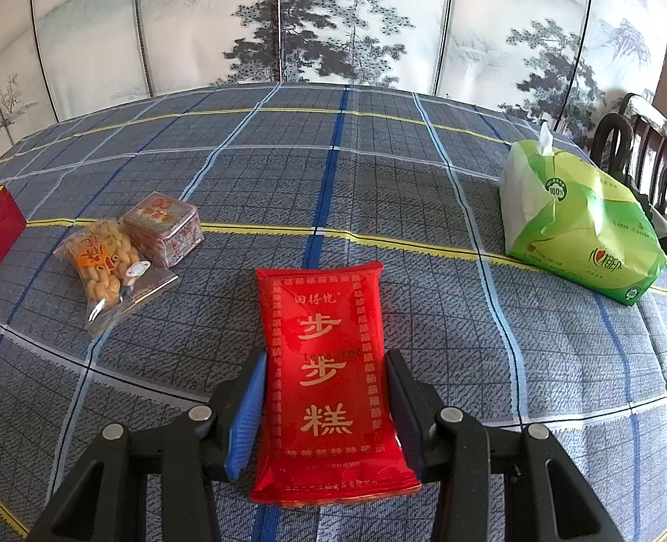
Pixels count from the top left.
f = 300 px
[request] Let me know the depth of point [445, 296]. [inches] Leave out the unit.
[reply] 6.0
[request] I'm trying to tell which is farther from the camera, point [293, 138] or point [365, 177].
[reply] point [293, 138]
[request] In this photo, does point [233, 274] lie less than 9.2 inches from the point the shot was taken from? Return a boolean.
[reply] true
